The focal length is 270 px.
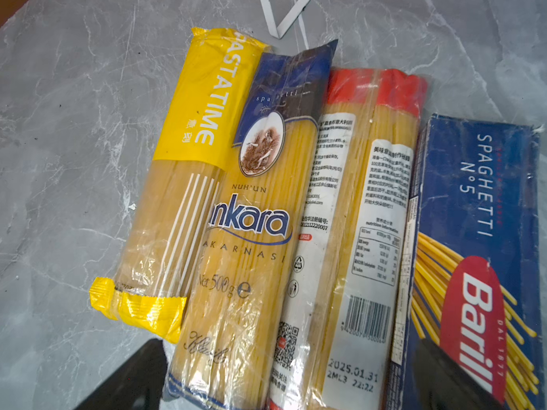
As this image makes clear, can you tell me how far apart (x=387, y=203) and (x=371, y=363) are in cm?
9.2

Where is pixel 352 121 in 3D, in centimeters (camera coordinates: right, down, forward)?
(6.1, -6.0, 20.0)

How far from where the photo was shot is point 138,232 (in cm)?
21.4

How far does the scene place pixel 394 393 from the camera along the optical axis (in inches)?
5.79

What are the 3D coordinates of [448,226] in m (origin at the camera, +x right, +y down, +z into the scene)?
(0.107, 0.012, 0.155)

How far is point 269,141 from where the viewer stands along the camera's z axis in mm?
204

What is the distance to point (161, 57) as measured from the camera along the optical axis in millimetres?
322

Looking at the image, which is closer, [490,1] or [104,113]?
[490,1]

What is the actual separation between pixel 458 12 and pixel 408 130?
0.504ft

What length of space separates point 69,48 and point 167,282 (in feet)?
1.174

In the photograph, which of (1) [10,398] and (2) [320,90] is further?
(1) [10,398]

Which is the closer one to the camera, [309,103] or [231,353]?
[231,353]

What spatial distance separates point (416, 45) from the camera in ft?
0.795

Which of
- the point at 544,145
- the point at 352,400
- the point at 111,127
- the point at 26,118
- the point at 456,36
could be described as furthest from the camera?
the point at 26,118

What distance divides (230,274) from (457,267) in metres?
0.138

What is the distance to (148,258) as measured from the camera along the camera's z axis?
20.2 cm

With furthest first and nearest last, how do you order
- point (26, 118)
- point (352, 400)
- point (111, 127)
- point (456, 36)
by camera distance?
point (26, 118) > point (111, 127) > point (456, 36) > point (352, 400)

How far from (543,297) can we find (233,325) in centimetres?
20.1

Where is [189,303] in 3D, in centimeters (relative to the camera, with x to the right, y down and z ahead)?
(-5.7, 6.4, 19.1)

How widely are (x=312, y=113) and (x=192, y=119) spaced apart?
4.20 inches

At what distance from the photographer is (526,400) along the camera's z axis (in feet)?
0.411

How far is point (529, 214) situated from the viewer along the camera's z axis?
0.495 feet

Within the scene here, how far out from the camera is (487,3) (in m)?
0.237
